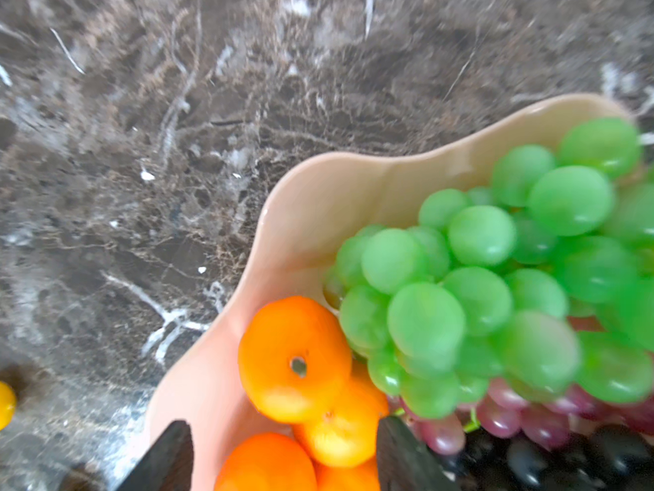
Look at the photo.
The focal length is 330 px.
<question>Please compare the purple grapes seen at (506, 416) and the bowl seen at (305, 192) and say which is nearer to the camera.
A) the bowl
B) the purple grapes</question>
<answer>A) the bowl</answer>
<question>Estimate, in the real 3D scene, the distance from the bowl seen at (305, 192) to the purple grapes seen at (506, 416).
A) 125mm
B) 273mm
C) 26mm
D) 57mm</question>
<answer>A) 125mm</answer>
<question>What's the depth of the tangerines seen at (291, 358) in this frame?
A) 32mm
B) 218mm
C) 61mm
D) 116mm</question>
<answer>D) 116mm</answer>
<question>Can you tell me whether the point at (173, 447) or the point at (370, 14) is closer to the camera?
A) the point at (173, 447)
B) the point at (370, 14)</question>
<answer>A) the point at (173, 447)</answer>
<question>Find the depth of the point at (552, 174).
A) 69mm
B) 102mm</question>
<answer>B) 102mm</answer>
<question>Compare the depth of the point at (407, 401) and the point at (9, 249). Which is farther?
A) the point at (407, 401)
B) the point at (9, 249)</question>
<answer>B) the point at (9, 249)</answer>
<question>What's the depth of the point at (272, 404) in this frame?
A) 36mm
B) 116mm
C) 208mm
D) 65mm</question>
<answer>B) 116mm</answer>
